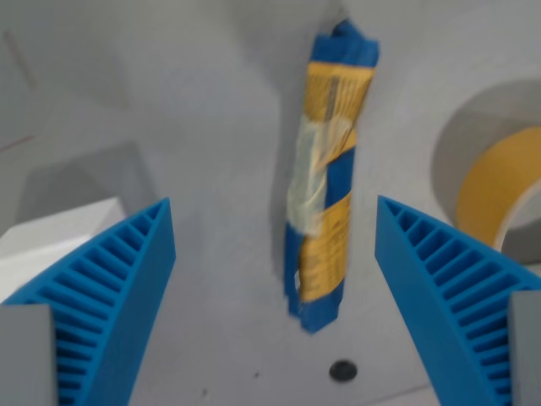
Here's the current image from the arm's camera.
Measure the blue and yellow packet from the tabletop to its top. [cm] 4
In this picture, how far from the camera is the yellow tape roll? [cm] 25
